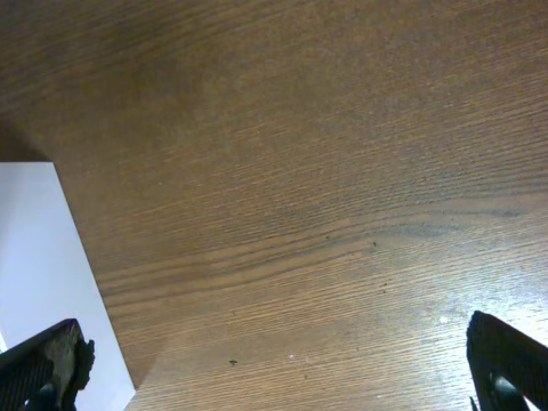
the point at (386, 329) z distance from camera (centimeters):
26
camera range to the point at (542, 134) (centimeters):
24
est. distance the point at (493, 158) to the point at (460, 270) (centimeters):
8
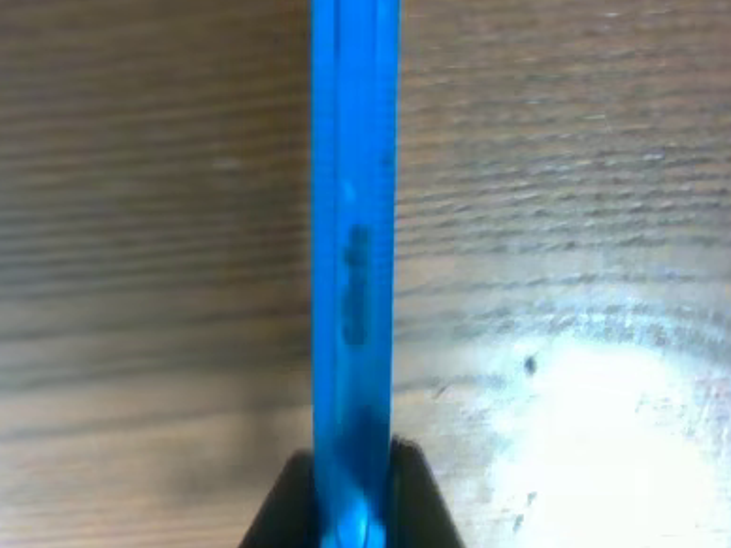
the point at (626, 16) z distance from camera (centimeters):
9
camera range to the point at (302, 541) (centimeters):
7
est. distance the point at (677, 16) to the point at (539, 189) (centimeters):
3
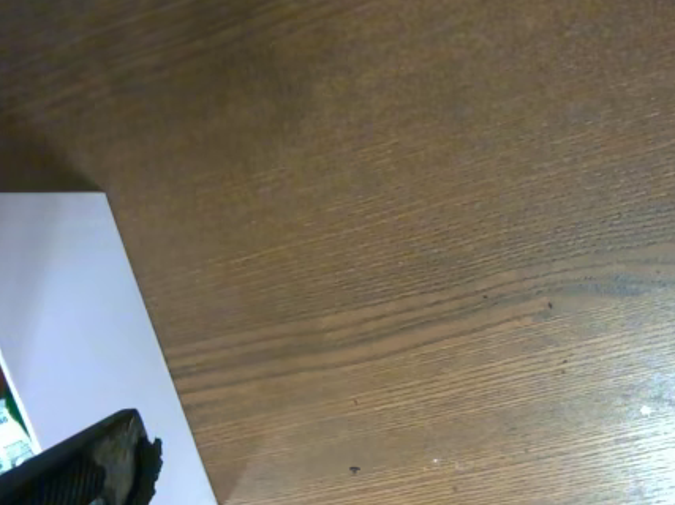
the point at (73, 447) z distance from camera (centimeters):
8
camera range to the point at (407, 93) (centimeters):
25
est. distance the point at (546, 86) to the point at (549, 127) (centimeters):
2
